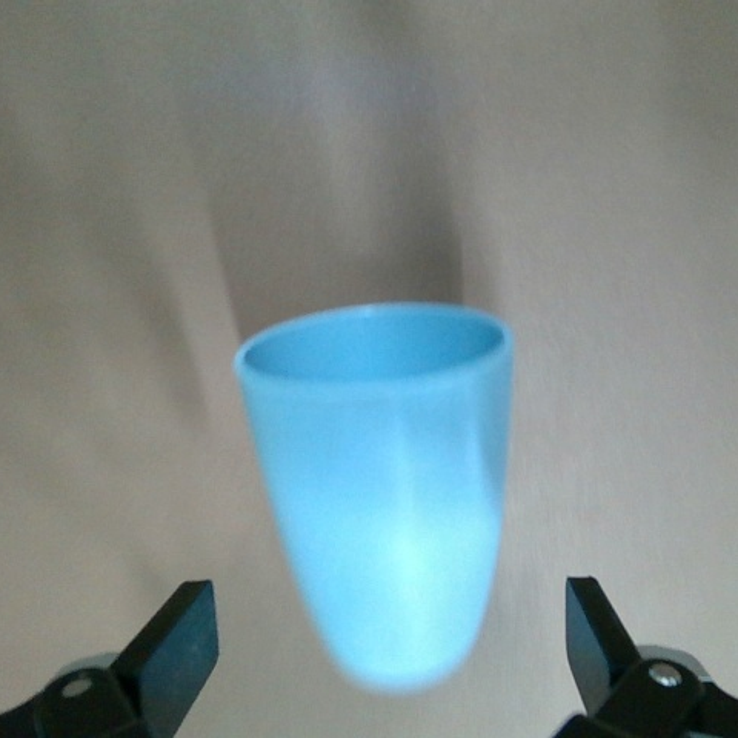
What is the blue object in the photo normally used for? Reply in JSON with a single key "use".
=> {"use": "holding drinks"}
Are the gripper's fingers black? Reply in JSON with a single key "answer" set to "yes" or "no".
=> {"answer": "yes"}
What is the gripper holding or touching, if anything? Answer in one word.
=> Nothing
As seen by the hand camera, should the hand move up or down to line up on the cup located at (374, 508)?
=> up
